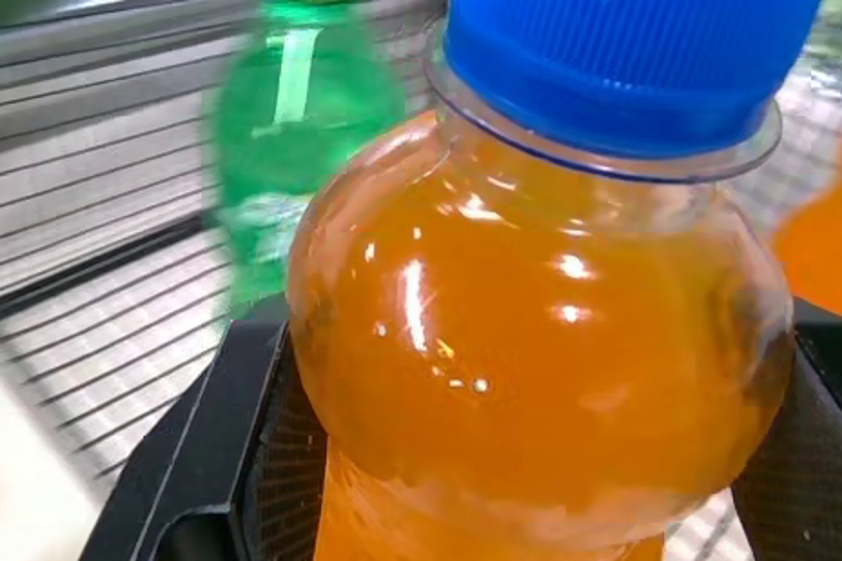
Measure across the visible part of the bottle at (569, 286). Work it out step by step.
Actual size ≈ 5.3 cm
Edges: (291, 258), (791, 310)
Size in the image = √((791 - 291)² + (310 - 258)²) = 503 px
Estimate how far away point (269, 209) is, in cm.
19.9
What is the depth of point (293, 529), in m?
0.07
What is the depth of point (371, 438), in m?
0.07
